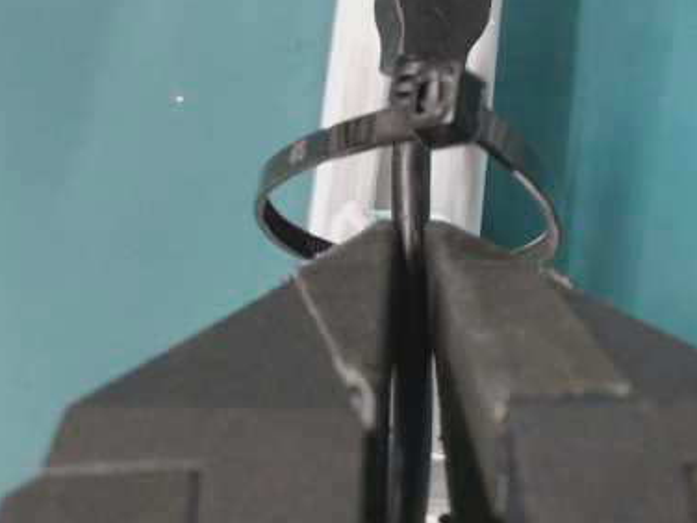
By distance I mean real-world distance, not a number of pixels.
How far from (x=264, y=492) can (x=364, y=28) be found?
0.481 feet

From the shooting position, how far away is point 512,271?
0.129 meters

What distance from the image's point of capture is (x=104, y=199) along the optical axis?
9.29 inches

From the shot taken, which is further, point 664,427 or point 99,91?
point 99,91

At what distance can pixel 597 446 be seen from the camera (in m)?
0.087

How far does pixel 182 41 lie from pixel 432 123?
0.416ft

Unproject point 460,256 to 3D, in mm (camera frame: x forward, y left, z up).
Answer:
(135, -13, 1)

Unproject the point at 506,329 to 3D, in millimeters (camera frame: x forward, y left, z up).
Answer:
(111, -15, -6)

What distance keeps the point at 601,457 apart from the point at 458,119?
50 millimetres

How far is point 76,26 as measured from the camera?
24.4 centimetres

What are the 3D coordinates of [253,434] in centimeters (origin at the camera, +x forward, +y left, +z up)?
(9.0, 0.7, -1.3)

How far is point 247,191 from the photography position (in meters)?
0.238

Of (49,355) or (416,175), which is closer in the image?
(416,175)

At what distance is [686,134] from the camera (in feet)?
0.809

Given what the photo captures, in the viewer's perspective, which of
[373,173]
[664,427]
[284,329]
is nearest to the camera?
[664,427]

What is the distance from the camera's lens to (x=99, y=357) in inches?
9.00

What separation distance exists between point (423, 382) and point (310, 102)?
11.9 centimetres

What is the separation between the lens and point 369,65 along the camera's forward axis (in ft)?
0.705

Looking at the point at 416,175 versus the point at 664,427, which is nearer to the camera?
the point at 664,427

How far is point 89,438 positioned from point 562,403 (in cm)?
3.6

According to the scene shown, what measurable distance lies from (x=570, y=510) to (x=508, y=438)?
1.1 cm

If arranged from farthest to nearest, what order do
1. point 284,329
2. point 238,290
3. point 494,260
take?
1. point 238,290
2. point 494,260
3. point 284,329

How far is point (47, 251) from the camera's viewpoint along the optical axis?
233mm
